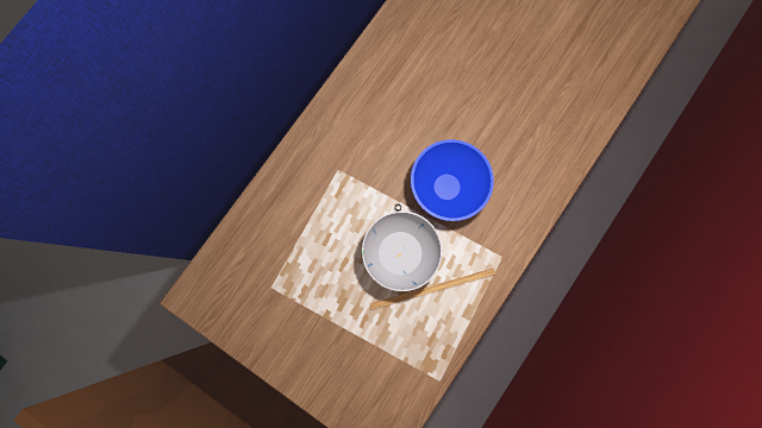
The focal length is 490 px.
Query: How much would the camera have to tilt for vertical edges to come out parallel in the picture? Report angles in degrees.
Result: about 82 deg
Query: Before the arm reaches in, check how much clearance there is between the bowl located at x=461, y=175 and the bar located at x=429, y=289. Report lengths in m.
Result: about 0.11 metres
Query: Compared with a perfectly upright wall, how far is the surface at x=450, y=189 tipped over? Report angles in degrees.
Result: about 89 deg
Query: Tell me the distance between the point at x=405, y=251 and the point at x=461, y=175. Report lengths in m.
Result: about 0.18 metres
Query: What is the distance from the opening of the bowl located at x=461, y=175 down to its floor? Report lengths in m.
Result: about 0.07 metres
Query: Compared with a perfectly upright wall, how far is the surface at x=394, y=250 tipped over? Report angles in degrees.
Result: about 90 deg
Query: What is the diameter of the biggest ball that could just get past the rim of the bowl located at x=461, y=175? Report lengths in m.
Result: about 0.14 metres
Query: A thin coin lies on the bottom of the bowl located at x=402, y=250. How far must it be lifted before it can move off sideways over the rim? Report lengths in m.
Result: about 0.07 metres
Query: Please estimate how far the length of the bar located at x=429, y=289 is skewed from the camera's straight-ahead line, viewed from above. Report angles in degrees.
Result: about 72 deg
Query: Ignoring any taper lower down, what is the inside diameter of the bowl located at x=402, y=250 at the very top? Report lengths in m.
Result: about 0.13 metres
